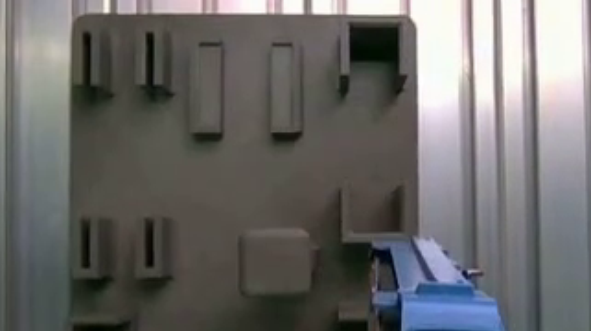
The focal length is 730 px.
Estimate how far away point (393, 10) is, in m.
0.453
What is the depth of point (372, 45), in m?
0.432
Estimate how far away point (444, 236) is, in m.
0.452
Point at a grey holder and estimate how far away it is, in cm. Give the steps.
Pixel: (245, 155)
Edges: (72, 194), (415, 194)
Size in the image = 415 - 72 = 343 px
Physical size ≈ 20.4 cm
Distance from the camera = focal length · physical size / size in the image = 730 · 20.4 / 343 = 43.4 cm
